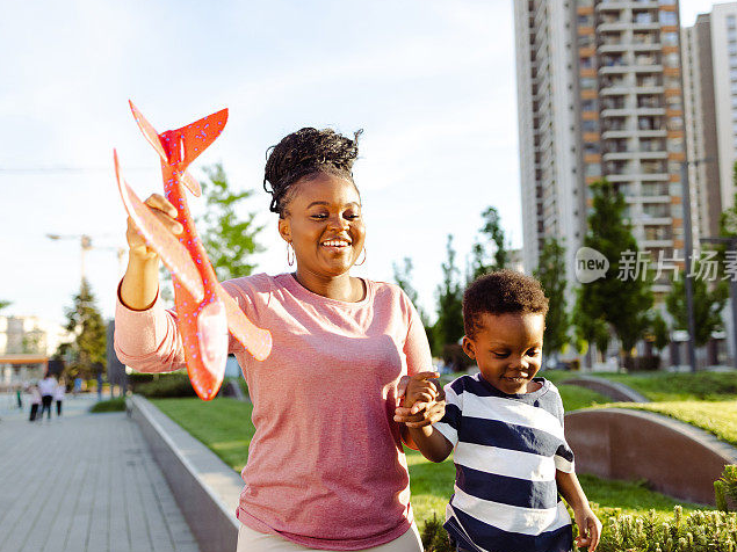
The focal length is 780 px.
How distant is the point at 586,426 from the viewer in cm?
812

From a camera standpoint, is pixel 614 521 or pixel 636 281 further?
pixel 636 281

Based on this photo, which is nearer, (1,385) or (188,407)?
(188,407)

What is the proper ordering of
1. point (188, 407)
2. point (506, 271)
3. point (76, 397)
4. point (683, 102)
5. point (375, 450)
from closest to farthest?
point (375, 450) → point (506, 271) → point (188, 407) → point (76, 397) → point (683, 102)

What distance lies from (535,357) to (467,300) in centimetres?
28

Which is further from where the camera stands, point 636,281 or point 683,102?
point 683,102

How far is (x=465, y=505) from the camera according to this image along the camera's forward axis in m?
2.27

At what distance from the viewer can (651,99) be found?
226ft

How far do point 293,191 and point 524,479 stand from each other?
104 centimetres

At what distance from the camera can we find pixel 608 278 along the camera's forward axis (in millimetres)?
26183

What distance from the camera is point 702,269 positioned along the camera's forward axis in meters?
30.6

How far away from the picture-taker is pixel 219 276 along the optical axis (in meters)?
24.8

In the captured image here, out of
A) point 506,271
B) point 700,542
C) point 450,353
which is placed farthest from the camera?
point 450,353

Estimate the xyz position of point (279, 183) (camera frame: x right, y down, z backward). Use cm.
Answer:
(-26, -26, -222)

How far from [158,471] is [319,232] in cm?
1044

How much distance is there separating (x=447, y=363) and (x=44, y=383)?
13.1 metres

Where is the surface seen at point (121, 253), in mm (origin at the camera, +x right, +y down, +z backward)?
(-13494, -1235, -42445)

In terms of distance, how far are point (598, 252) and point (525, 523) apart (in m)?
25.6

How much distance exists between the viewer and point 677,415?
6.81 metres

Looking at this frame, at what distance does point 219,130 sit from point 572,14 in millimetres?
75619

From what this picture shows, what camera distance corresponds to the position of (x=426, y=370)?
2.22 m

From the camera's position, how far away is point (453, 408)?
2.31 m

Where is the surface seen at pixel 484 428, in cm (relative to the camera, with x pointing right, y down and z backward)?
(34, 44, -227)
